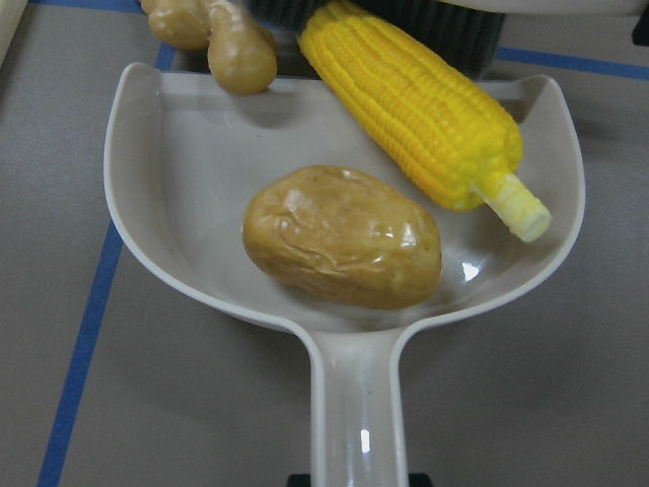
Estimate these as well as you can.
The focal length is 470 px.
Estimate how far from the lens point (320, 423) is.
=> Close to 14.8 cm.
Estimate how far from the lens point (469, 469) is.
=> Close to 22.5 cm.
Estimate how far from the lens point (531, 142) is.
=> Close to 25.4 cm.
